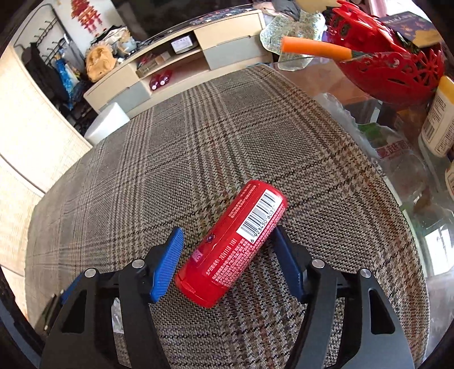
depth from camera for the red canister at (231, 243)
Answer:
10.1 centimeters
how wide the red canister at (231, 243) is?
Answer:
3.3 centimeters
